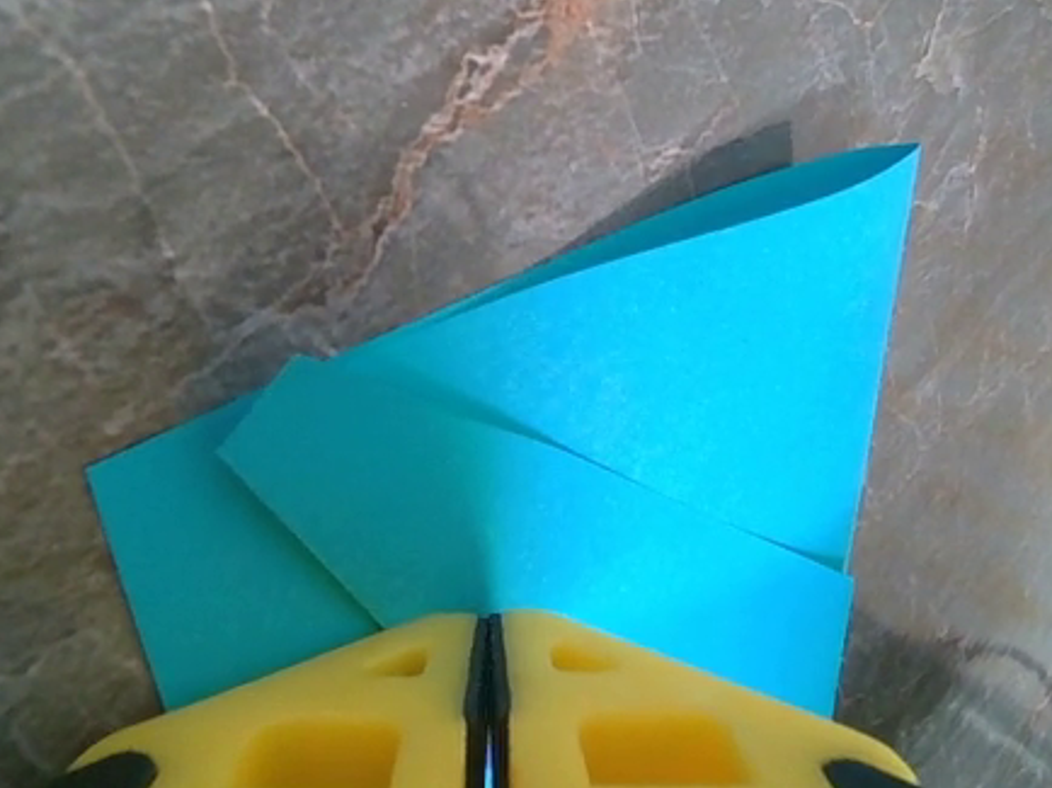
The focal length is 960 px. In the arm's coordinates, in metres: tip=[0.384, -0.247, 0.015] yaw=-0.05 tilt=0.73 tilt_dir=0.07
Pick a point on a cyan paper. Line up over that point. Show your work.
Cyan paper: at (679, 372)
Spot straight below the gripper: (474, 644)
Gap right in the image ≈ 0.023 m
Gap up in the image ≈ 0.024 m
Image right, in the arm's axes = (cos(yaw), sin(yaw)) = (cos(-0.05), sin(-0.05)) = (0.999, -0.050)
Image up, in the arm's axes = (-sin(yaw), cos(yaw)) = (0.050, 0.999)
Move = gap right × image right + gap up × image up = 0.023 × (0.999, -0.050) + 0.024 × (0.050, 0.999) = (0.024, 0.023) m
Goal = tip + move = (0.384, -0.247) + (0.024, 0.023) = (0.408, -0.224) m
Length of the move = √(0.024² + 0.023²) = 0.033 m
Lined up to begin with (within 0.02 m)? 0.033 ≥ 0.02, so no
